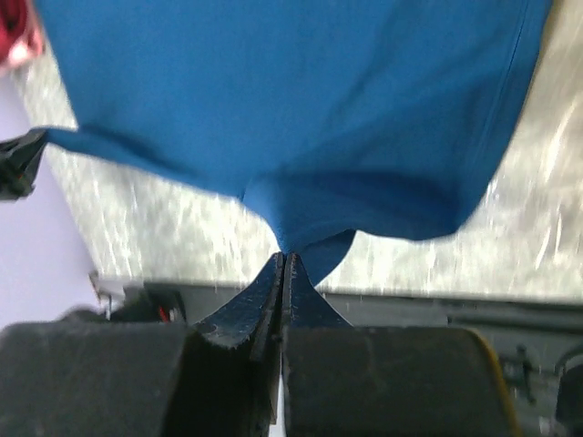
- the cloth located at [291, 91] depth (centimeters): 28
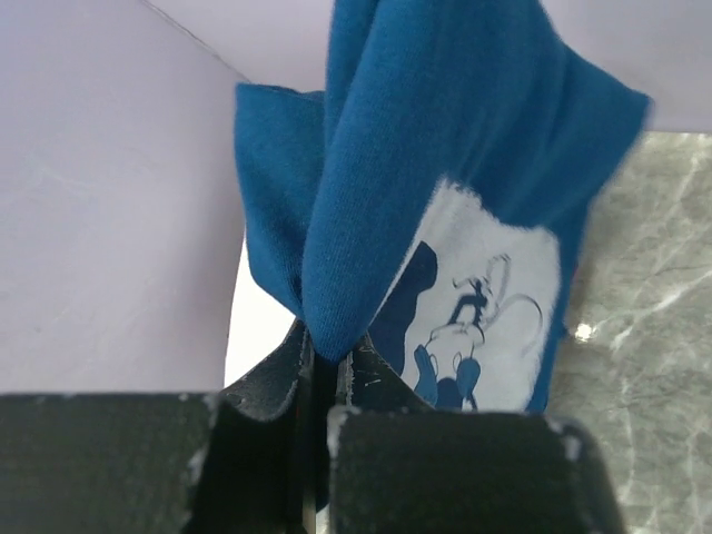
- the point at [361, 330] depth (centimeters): 11
